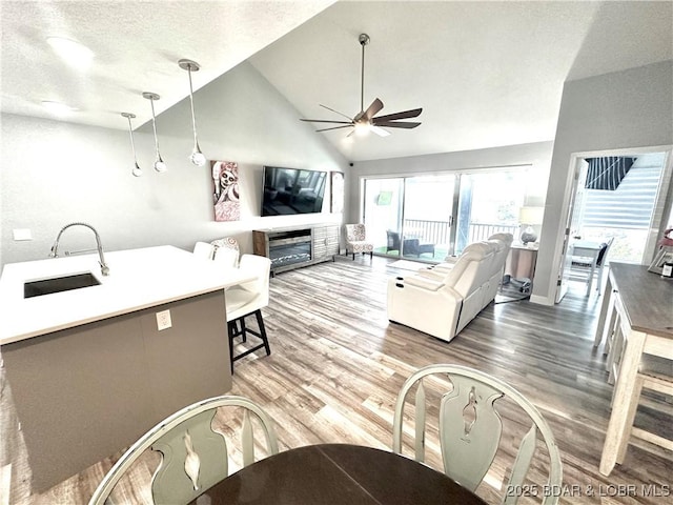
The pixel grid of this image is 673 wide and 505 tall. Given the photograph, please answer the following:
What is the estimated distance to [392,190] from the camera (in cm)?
693

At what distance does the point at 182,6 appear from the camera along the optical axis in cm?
124

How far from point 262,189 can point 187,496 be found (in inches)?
192

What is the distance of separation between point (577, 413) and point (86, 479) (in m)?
3.10

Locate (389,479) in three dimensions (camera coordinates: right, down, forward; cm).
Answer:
(15, 66, 78)

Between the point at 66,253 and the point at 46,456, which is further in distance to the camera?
the point at 66,253

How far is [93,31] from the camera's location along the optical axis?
1.41 m

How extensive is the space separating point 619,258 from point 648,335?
5.56 m

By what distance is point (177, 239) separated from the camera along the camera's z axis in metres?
4.27

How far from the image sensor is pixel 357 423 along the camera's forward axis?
1.82m

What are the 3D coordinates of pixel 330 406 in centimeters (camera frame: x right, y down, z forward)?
(-4, 113, 197)

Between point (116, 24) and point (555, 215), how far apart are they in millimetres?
4771

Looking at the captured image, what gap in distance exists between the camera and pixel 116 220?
12.0ft

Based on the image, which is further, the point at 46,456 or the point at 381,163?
the point at 381,163

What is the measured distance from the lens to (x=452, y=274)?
2783 mm

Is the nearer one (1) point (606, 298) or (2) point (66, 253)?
(1) point (606, 298)

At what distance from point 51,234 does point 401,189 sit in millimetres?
6260

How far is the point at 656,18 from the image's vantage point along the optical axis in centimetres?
245

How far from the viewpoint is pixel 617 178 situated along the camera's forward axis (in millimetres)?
5059

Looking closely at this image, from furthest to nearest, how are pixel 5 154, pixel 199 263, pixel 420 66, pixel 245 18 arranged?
pixel 420 66, pixel 5 154, pixel 199 263, pixel 245 18

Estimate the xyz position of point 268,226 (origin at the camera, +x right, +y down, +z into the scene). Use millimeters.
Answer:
(-1400, -532, 5551)

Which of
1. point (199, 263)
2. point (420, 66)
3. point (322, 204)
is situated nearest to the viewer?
point (199, 263)

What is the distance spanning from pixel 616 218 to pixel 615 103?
3.11m
